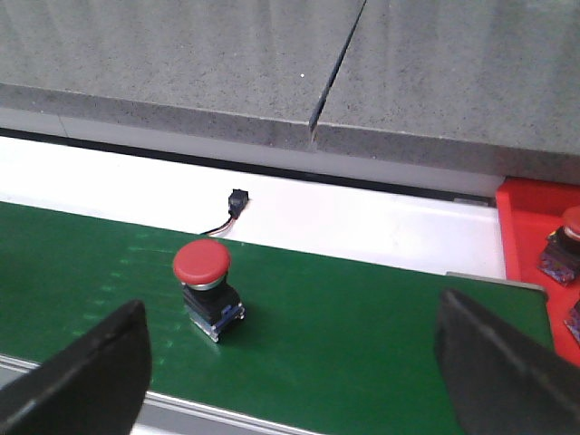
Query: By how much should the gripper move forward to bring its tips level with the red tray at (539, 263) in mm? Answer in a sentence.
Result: The fingertips would draw even with the red tray at (539, 263) after a forward move of 308 millimetres.
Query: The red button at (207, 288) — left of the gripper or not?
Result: Yep
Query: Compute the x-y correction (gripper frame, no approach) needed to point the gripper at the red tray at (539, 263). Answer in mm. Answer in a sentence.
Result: Aligning the claw with the red tray at (539, 263) in gripper coordinates takes 249 millimetres right and 141 millimetres down.
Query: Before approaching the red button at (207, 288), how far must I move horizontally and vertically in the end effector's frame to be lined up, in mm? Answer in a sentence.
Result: The sideways and vertical offset from the gripper's axis to the red button at (207, 288) is 57 millimetres left and 82 millimetres down.
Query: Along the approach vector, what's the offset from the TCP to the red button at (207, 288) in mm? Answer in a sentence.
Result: Along the tool axis, the red button at (207, 288) sits beyond the tool tip by 158 millimetres.
